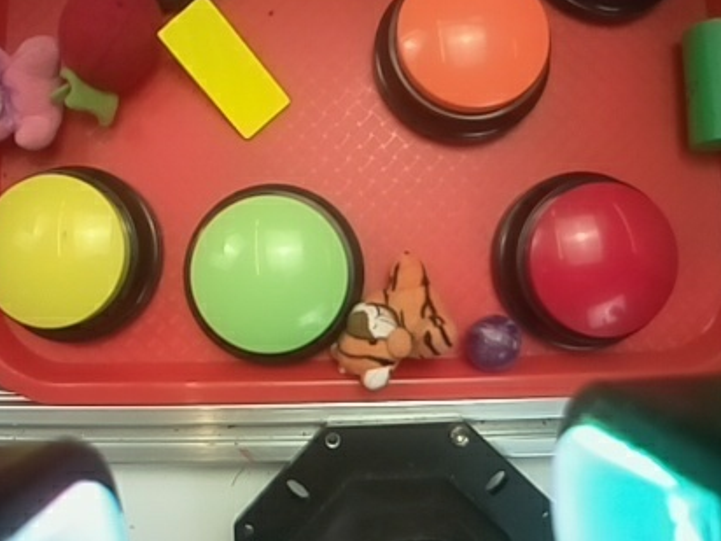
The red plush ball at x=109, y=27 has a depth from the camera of 25 cm.
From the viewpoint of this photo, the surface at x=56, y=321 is 26 cm away.
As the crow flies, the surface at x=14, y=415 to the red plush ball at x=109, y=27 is 20 cm.
